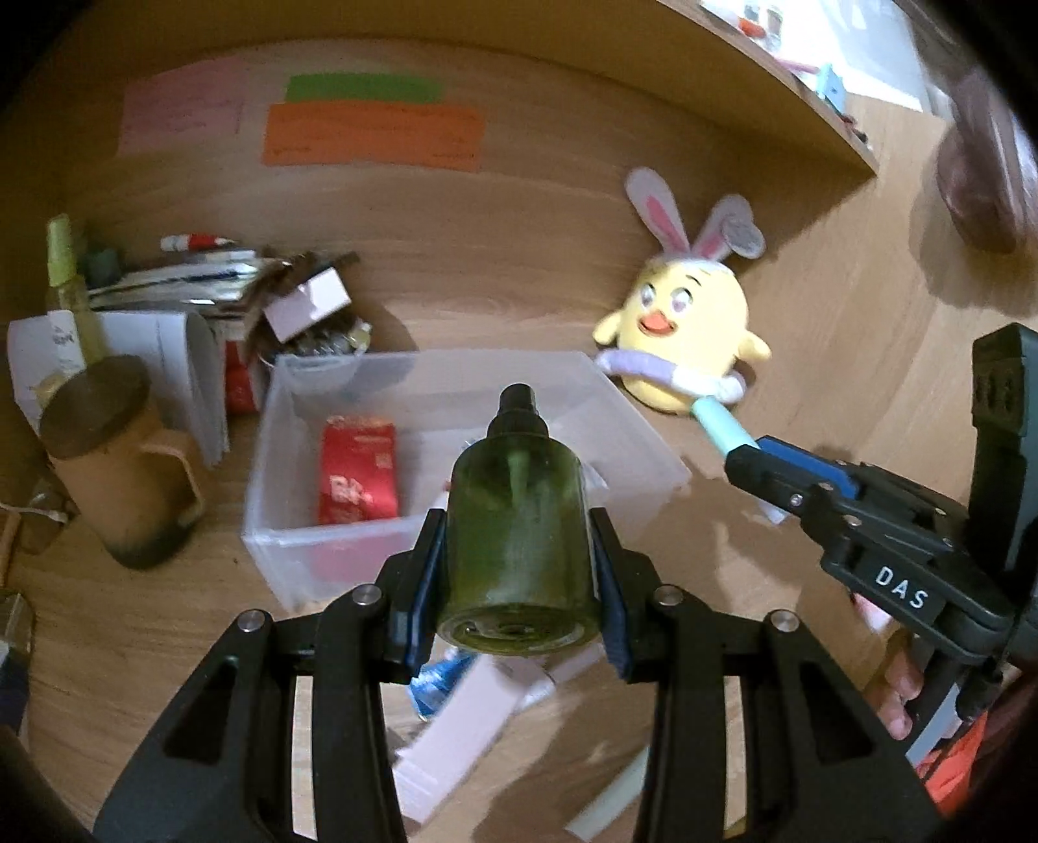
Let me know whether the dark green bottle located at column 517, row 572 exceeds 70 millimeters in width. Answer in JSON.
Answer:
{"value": false}
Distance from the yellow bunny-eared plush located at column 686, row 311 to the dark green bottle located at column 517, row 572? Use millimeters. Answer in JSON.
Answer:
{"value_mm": 362}
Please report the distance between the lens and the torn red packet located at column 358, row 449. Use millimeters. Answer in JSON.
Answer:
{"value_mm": 268}
